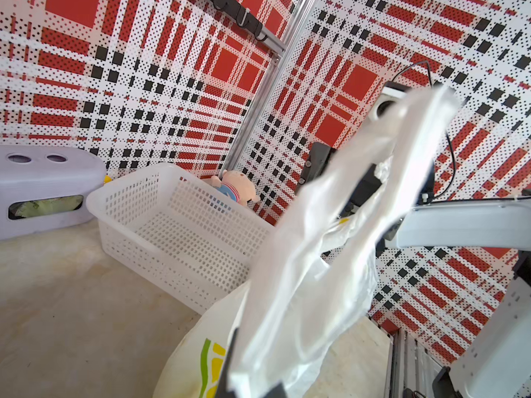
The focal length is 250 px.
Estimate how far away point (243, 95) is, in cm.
80.4
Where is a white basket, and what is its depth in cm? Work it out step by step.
Pixel: (178, 231)
Endpoints: (142, 276), (203, 181)
Apparent span = sqrt((203 - 142)^2 + (276 - 181)^2) = 113 px
Real span ≈ 24.8 cm
Depth = focal length * real span / apparent span = 250 * 24.8 / 113 = 54.9 cm
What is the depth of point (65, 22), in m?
0.388
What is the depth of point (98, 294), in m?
0.395
